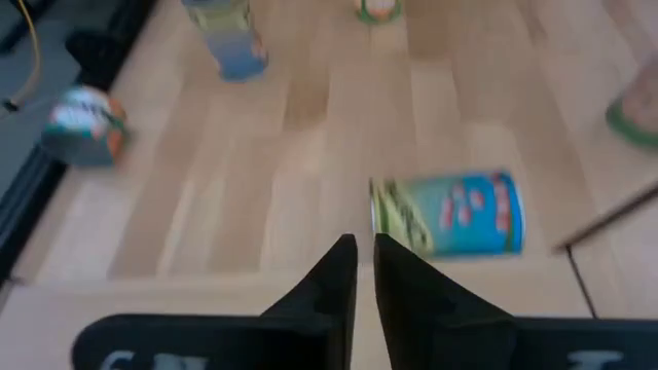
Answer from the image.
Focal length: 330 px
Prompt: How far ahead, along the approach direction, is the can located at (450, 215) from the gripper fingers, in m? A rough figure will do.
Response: 0.10 m

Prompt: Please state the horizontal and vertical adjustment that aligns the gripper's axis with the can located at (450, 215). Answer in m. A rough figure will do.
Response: right: 0.07 m, then down: 0.04 m

